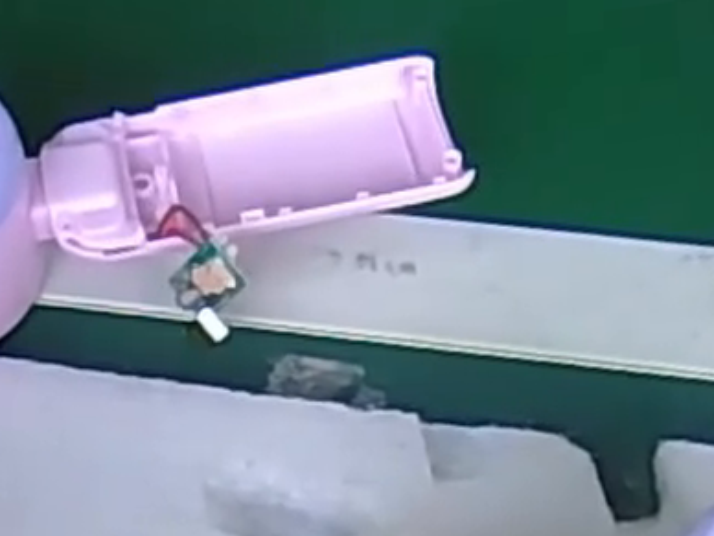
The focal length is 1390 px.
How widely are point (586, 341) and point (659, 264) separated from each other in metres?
0.032

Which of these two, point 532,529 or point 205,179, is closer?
point 532,529

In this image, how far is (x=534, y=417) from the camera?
0.346 meters

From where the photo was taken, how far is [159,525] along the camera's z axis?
12.59 inches

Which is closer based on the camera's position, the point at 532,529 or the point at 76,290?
the point at 532,529

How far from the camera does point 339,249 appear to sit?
37.6 centimetres

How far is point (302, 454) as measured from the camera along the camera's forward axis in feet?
1.091

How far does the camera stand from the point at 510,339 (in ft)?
1.206

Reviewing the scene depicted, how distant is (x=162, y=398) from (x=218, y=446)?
0.063ft

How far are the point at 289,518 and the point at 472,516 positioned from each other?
0.137 ft

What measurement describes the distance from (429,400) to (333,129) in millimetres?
77

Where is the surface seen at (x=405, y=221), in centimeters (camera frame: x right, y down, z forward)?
(1.3, -1.3, 38.1)

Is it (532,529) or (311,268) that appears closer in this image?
(532,529)

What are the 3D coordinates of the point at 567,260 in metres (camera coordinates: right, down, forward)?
(0.056, -0.002, 0.381)

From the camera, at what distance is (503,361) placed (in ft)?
1.191

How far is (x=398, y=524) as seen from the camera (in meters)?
0.324

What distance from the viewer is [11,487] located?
0.322 m

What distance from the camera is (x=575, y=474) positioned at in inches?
13.11

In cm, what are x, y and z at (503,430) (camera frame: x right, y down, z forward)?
(3.5, 3.9, 34.1)

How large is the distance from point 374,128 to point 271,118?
2.8cm

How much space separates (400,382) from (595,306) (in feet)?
0.191
